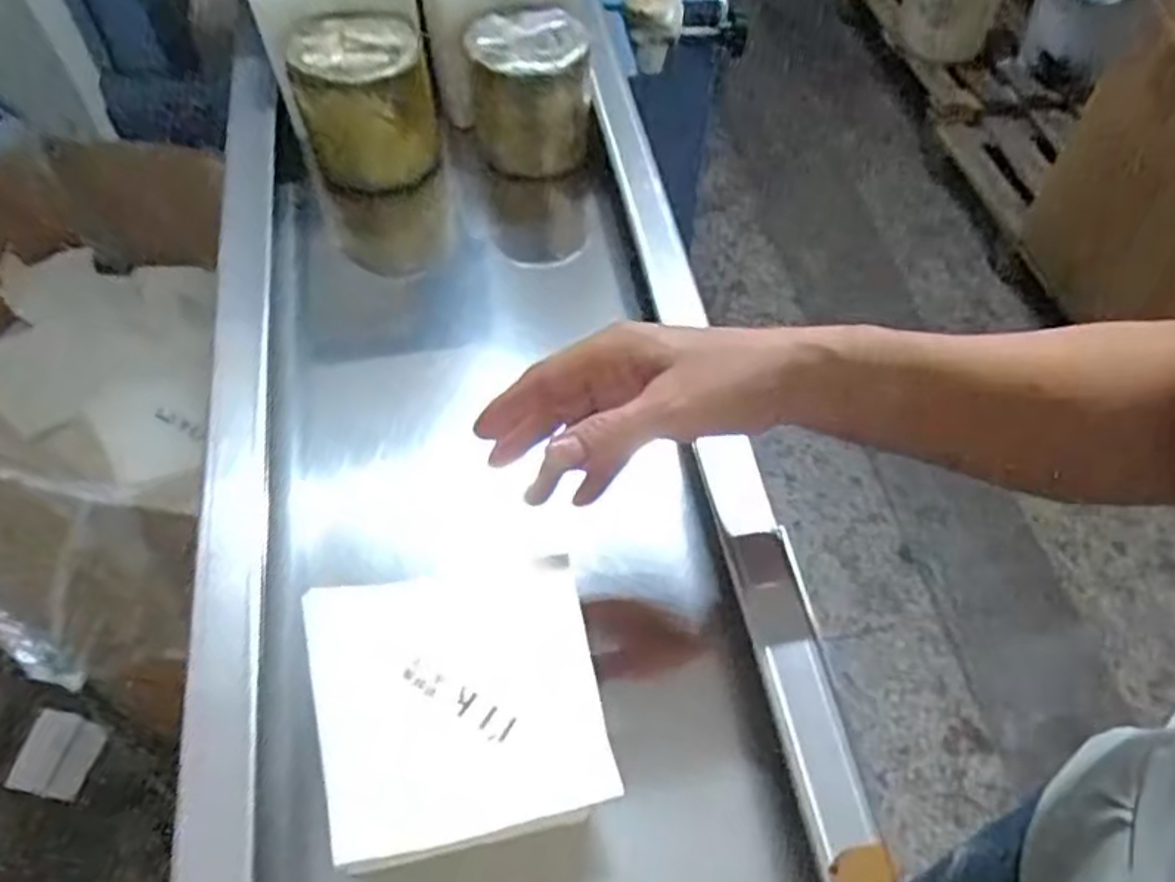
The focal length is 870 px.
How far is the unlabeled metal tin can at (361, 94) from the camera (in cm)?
67.9
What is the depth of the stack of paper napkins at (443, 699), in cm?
37.1
